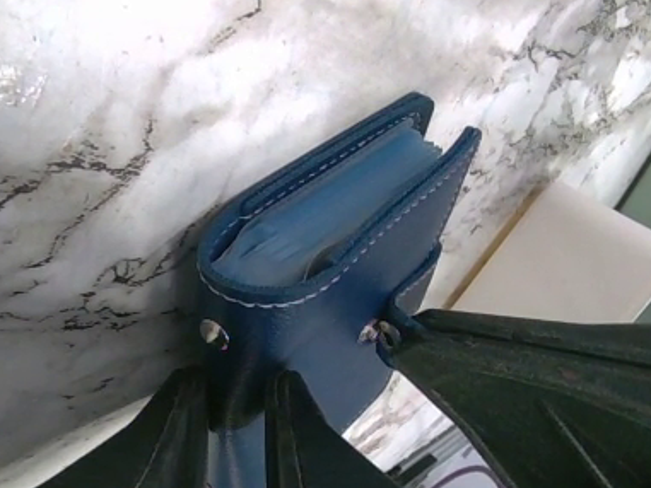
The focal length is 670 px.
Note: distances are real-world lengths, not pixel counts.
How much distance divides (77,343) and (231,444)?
5.0cm

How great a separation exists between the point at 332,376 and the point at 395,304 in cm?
2.4

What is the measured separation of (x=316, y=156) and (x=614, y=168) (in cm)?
32.9

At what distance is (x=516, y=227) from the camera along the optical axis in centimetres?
29.5

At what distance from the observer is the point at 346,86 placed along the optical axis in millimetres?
132

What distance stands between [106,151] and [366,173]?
0.063 metres

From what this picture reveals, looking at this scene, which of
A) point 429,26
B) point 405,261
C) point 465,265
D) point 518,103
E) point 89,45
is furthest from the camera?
point 465,265

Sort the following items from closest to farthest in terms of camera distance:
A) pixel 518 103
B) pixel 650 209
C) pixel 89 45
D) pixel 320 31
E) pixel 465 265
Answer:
pixel 89 45 < pixel 320 31 < pixel 518 103 < pixel 465 265 < pixel 650 209

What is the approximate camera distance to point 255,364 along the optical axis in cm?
12.9

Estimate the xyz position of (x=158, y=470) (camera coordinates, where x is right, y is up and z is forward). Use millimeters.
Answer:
(-22, -30, 85)

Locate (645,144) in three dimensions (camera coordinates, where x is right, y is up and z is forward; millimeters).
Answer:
(203, 63, 450)

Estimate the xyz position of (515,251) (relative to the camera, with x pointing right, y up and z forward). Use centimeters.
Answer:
(8.0, -0.4, 29.3)

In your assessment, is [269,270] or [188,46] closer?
[188,46]

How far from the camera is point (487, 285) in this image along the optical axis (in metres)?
0.295

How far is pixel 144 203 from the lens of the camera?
0.347ft

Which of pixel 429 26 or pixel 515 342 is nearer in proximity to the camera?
pixel 429 26

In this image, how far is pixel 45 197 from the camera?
3.51 inches

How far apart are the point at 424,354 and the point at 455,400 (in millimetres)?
17

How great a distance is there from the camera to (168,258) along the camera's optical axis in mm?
120

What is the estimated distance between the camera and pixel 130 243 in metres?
0.109

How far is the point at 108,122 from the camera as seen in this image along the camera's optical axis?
3.56 inches

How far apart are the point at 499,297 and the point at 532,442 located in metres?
0.127

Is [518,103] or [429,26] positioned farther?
[518,103]
